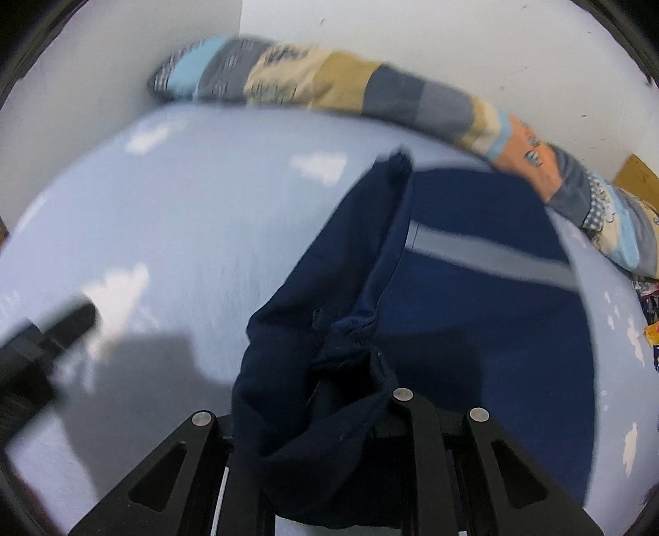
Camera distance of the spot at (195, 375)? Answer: In camera coordinates, the spot at (195, 375) has a depth of 13.5 centimetres.
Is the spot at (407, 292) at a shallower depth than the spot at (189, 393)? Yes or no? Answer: no
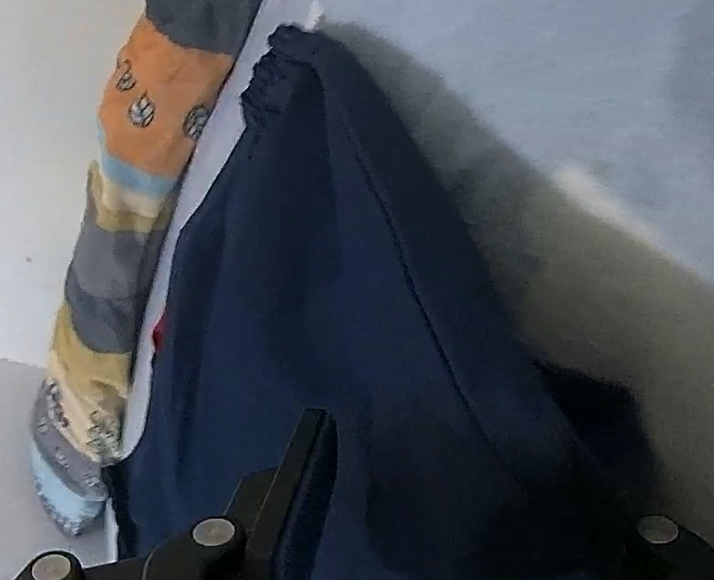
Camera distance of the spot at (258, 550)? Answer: In camera coordinates, the spot at (258, 550) has a depth of 7.8 centimetres.
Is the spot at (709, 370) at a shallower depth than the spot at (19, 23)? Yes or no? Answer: yes
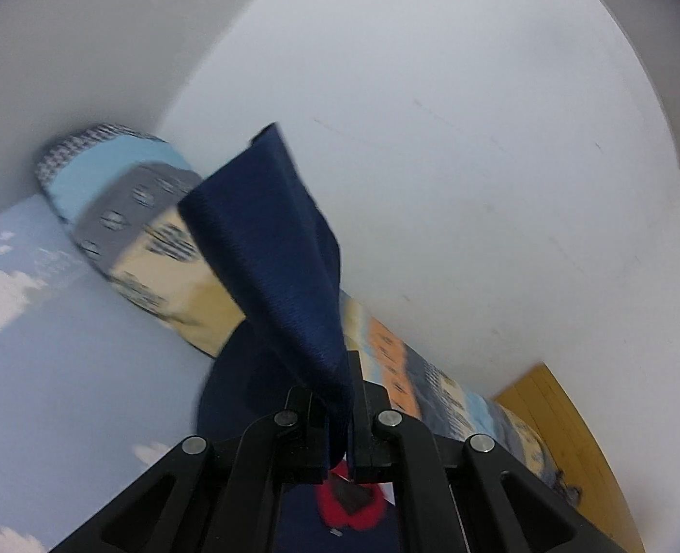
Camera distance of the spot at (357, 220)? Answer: In camera coordinates, the spot at (357, 220) has a depth of 92.8 centimetres.
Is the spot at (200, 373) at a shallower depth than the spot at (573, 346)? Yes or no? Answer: yes
